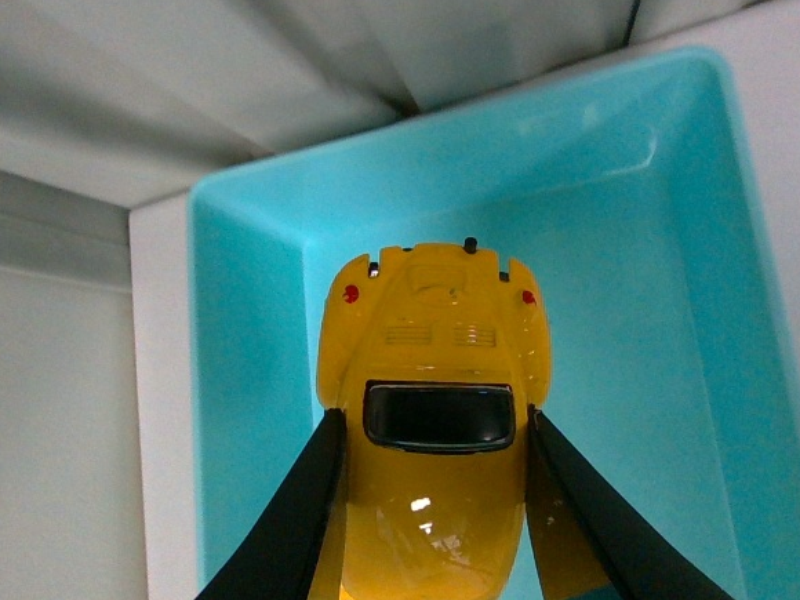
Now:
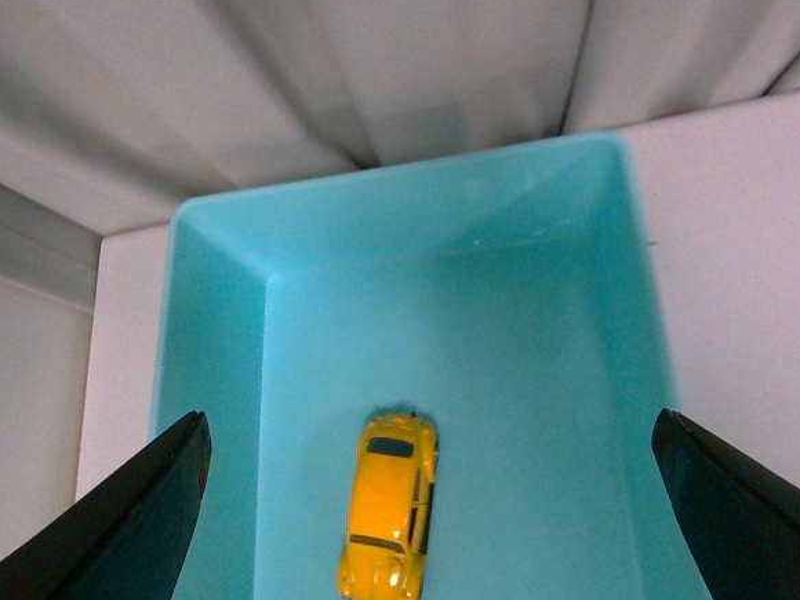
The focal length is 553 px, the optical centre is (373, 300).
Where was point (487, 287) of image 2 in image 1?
[550, 235]
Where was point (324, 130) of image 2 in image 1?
[347, 72]
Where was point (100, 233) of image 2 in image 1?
[126, 207]
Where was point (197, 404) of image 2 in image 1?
[243, 396]
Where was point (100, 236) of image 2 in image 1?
[126, 210]
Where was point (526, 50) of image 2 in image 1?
out of view
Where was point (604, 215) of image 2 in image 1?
[694, 145]
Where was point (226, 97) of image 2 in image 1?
[226, 53]
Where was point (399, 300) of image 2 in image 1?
hidden
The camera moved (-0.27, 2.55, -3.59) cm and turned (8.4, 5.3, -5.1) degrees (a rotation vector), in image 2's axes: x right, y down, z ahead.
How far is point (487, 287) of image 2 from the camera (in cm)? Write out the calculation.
In image 1: (550, 235)
Lens distortion: small
With the camera's turn undone = (550, 235) rotated by (-8.4, -5.3, 5.1) degrees = (496, 330)
Disparity in y = 330 - 287 = 43 px
Pixels from centre = 330 - 300 = 30 px
Depth = (focal length * move down - pixels from centre * move ahead) / disparity = (553 * 2.55 - 30 * (-3.59)) / 43 = (1410.15 - (-107.7)) / 43 = 1517.85 / 43 = 35.3 cm
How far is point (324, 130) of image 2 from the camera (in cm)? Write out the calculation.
In image 1: (347, 72)
Lens distortion: small
With the camera's turn undone = (347, 72) rotated by (-8.4, -5.3, 5.1) degrees = (314, 157)
Disparity in y = 157 - 130 = 27 px
Pixels from centre = 157 - 300 = -143 px
Depth = (focal length * move down - pixels from centre * move ahead) / disparity = (553 * 2.55 - (-143) * (-3.59)) / 27 = (1410.15 - 513.37) / 27 = 896.78 / 27 = 33.2 cm
